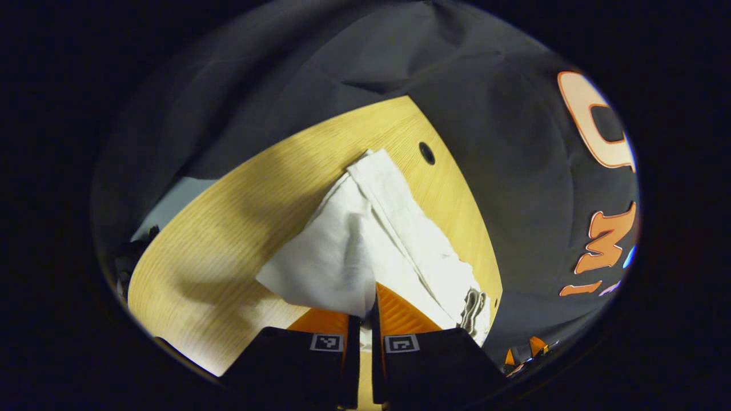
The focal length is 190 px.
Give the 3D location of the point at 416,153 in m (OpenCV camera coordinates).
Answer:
(0.096, -0.116, 0.319)

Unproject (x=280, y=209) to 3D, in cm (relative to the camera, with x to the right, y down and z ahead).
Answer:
(-7.3, 0.2, 14.3)

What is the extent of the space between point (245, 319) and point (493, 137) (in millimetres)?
561

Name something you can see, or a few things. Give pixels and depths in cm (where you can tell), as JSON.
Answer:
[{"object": "wooden table", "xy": [228, 228], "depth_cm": 11.0}, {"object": "white trousers", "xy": [365, 240]}]

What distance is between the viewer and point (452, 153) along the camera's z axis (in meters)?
0.449

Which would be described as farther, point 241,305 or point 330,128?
point 330,128

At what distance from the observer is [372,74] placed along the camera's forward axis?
0.874 feet

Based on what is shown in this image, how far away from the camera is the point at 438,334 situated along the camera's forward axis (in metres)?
0.061

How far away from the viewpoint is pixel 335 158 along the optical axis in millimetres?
194

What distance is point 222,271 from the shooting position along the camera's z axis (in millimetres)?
97

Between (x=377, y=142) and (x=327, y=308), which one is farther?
(x=377, y=142)

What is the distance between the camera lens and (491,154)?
369 millimetres

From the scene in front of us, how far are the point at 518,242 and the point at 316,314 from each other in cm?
71.2

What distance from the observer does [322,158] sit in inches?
7.23

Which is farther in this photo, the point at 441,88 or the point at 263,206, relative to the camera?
the point at 441,88

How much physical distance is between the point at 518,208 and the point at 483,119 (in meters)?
0.322

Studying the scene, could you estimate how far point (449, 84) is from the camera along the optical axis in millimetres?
290

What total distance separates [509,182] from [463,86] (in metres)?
0.314
